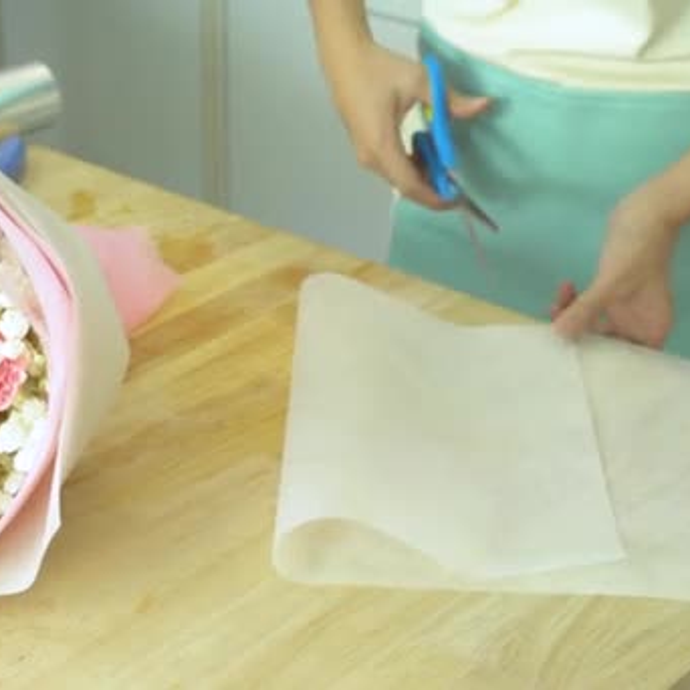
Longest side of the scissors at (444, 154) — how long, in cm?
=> 17.3 centimeters
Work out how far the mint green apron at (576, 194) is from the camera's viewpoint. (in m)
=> 2.236 meters
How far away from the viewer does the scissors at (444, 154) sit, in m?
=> 2.162 meters
